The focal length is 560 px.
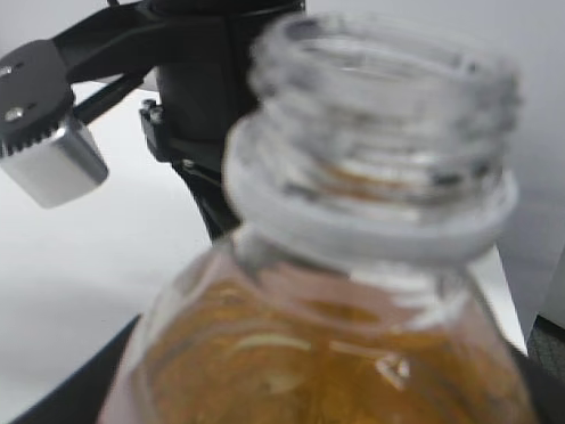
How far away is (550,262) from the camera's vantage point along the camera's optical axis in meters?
0.654

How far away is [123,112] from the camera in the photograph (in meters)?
0.580

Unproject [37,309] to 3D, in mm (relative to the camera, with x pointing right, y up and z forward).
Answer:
(-139, -55, 324)

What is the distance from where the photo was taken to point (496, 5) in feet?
1.766

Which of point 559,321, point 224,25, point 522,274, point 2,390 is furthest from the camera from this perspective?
point 559,321

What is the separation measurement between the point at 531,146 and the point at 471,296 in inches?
11.45

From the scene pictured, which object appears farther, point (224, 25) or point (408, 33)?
point (408, 33)

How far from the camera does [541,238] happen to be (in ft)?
2.107

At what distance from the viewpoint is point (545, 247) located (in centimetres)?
64.7

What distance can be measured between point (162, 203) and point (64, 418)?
36.4 centimetres

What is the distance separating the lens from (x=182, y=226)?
41.1 cm

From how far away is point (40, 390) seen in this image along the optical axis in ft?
0.907

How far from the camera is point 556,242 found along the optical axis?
2.098 feet

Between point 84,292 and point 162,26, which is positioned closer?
point 162,26

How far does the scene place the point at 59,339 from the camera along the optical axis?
0.306 metres

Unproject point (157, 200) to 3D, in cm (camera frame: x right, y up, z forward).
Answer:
(-9.7, 0.9, 43.9)

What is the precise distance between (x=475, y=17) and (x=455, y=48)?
3.4 cm

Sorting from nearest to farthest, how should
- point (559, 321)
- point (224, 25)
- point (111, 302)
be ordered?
point (224, 25) < point (111, 302) < point (559, 321)

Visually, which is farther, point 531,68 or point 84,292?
point 531,68

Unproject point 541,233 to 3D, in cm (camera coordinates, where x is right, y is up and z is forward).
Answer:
(29.5, -2.4, 63.9)

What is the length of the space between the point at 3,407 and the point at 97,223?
0.523 feet

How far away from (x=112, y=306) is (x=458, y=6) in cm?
43.3

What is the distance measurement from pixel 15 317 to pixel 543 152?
1.707ft
